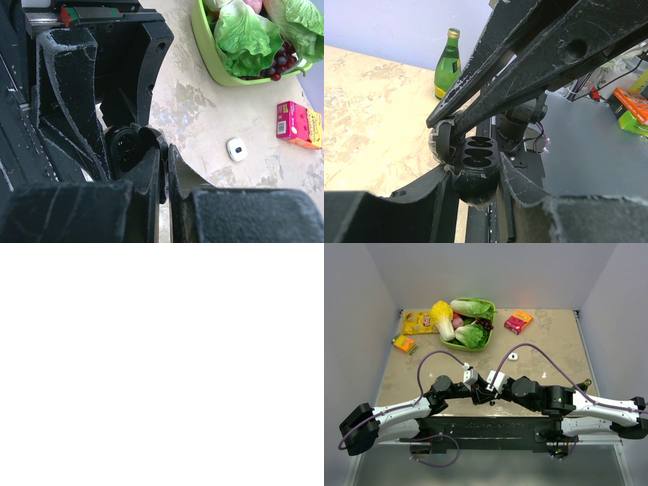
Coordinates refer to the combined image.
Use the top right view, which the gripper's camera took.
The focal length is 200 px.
**what length is the green bottle seen at (447, 63)
A: 7.1 in
B: 11.0 in**
A: 7.1 in

**How far should the jaws open to grab the green bottle seen at (447, 63)?
A: 2.1 in
B: 1.1 in**
A: 2.1 in

**From the camera, how far is the green bottle seen at (447, 63)?
A: 19.0 in
B: 10.4 in**
A: 19.0 in

